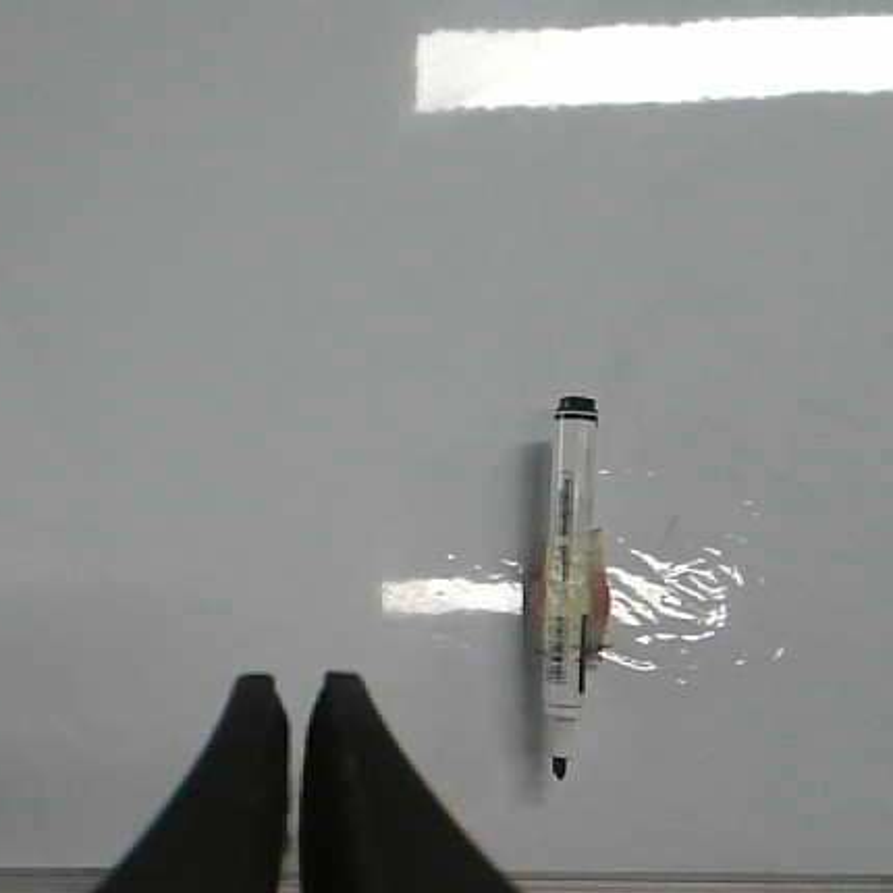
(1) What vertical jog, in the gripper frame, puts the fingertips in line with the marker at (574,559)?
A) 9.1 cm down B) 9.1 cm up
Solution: A
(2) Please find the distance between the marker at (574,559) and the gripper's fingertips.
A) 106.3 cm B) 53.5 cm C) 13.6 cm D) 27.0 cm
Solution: D
